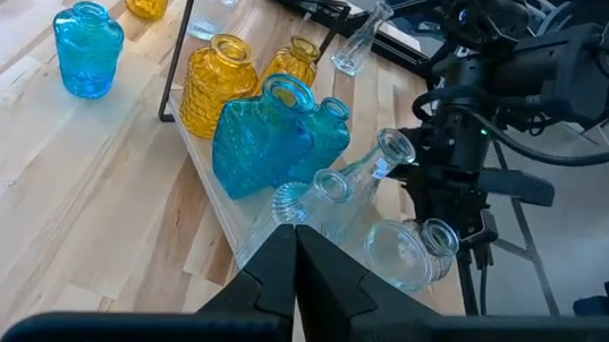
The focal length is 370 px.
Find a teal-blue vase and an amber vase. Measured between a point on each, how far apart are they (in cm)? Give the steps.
Teal-blue vase: pixel (89, 33), depth ≈ 37.5 cm
Amber vase: pixel (220, 76), depth ≈ 35.2 cm
Gap in the image plane ≈ 14.8 cm
Depth gap = 37.5 - 35.2 = 2.3 cm
Total distance = √(gap in the image plane² + depth gap²) = √(14.8² + 2.3²) = 15.0 cm
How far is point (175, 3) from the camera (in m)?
0.617
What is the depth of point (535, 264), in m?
2.109
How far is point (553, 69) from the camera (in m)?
0.293
